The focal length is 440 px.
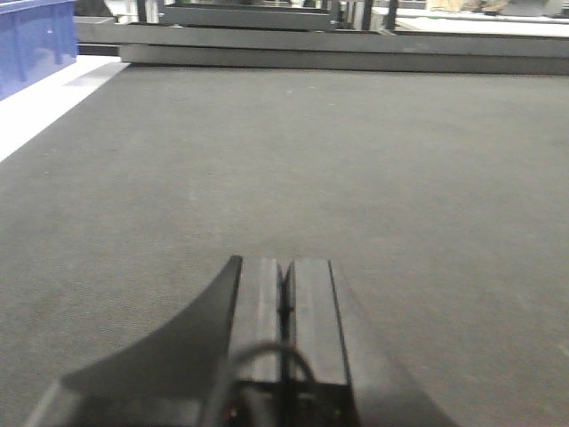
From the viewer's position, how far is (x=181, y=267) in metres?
0.336

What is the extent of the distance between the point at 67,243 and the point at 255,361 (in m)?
0.330

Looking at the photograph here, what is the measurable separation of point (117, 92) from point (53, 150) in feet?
1.055

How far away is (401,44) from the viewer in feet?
3.616

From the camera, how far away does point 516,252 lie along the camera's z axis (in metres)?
0.372

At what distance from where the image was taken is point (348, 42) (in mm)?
1095

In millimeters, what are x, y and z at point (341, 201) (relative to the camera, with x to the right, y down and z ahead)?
(69, 8, 449)

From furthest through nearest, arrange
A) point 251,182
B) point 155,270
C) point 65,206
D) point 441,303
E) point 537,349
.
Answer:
point 251,182 → point 65,206 → point 155,270 → point 441,303 → point 537,349

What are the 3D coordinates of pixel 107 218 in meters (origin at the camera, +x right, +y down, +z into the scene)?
(-0.154, 0.023, 0.405)

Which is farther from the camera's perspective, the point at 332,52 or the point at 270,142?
the point at 332,52

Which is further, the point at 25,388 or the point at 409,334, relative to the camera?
the point at 409,334

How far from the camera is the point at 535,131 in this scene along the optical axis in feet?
2.257

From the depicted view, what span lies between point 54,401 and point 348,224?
0.362 meters

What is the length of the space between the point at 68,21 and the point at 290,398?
1.189 meters

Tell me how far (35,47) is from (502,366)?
1.004 metres

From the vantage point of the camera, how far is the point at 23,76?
884 mm

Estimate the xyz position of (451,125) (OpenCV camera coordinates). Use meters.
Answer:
(0.279, -0.107, 0.697)

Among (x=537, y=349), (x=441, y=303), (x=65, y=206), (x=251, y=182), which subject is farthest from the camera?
(x=251, y=182)

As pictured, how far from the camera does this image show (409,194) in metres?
0.469

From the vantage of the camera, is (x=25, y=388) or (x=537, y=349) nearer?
(x=25, y=388)

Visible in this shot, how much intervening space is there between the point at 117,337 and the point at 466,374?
0.206m

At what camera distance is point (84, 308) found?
0.963ft

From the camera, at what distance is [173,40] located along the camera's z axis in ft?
3.509
